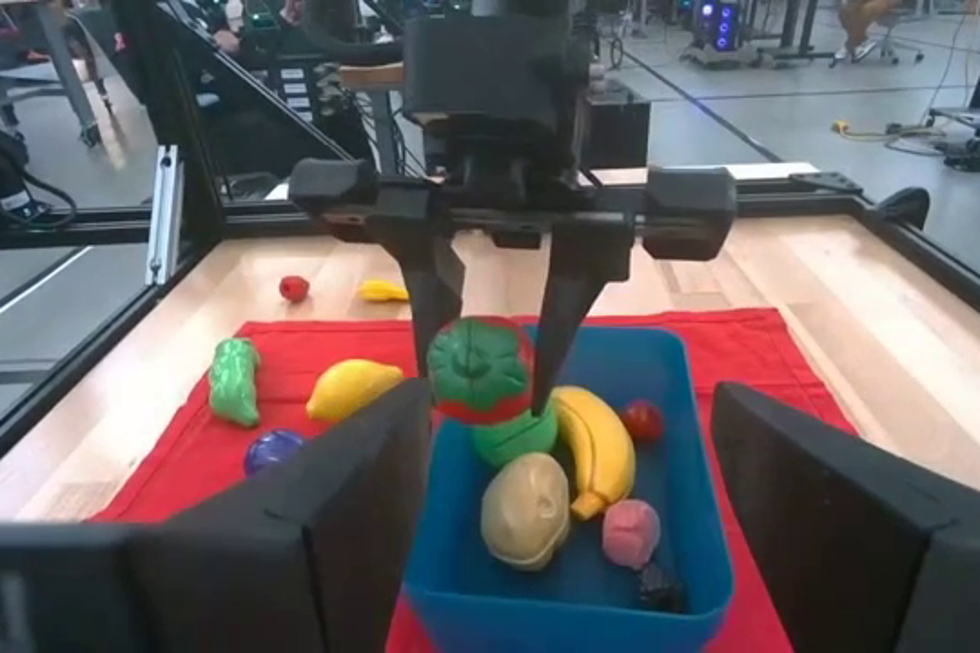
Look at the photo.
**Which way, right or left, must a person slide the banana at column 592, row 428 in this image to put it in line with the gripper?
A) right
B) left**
B)

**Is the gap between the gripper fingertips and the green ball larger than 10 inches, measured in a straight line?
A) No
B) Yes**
A)

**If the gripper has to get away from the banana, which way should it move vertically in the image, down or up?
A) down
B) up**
B)

